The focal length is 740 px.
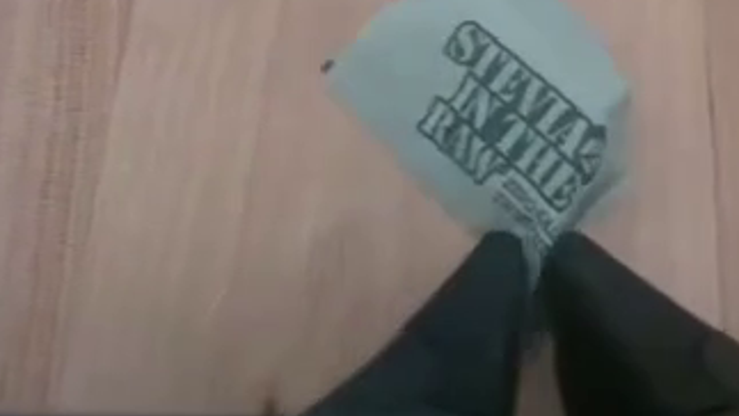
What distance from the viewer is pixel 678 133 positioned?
101 millimetres

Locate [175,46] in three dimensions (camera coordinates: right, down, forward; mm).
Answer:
(-27, -23, 107)

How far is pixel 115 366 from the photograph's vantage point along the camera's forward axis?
9.9 cm

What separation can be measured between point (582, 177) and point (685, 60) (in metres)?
0.03

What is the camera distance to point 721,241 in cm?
9.8

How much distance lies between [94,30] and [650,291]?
0.270 ft

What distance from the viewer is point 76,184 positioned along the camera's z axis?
0.10 m

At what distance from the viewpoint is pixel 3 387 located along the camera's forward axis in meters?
0.10

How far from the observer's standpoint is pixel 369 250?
99mm

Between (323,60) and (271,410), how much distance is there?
0.05 meters

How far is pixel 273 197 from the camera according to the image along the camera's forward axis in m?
0.10

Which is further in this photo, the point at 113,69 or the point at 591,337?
the point at 113,69

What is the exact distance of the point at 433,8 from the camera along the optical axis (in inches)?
3.98

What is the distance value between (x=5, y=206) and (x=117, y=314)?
0.02 meters

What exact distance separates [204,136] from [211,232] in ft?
0.04

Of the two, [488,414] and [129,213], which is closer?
[488,414]

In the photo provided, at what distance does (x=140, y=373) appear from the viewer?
0.323ft

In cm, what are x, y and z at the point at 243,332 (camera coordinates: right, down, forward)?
(-1.6, 1.6, 9.9)

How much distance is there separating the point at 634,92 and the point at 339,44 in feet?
0.14

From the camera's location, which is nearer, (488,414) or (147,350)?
(488,414)

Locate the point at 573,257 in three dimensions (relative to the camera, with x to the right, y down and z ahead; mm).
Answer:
(27, 6, 95)
